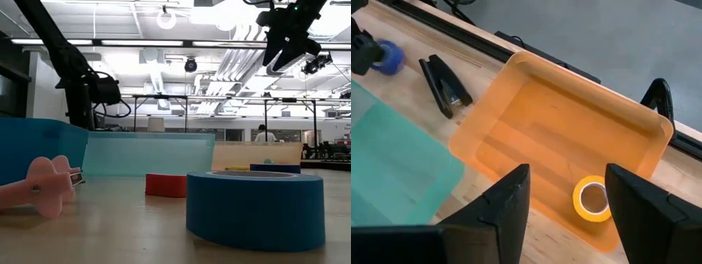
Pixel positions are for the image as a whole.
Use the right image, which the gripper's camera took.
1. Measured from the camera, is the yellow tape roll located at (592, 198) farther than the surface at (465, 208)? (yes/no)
Yes
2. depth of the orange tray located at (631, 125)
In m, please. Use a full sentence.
In camera coordinates, the orange tray located at (631, 125) has a depth of 0.356 meters.
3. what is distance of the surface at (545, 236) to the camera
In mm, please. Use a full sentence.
In camera coordinates, the surface at (545, 236) has a depth of 336 millimeters.
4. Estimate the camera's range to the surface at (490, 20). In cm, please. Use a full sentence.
The surface at (490, 20) is at a depth of 164.7 centimeters.
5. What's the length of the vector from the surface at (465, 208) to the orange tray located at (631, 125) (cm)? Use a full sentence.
The distance of the surface at (465, 208) from the orange tray located at (631, 125) is about 34.1 centimeters.
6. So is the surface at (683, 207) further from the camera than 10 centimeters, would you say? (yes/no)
No
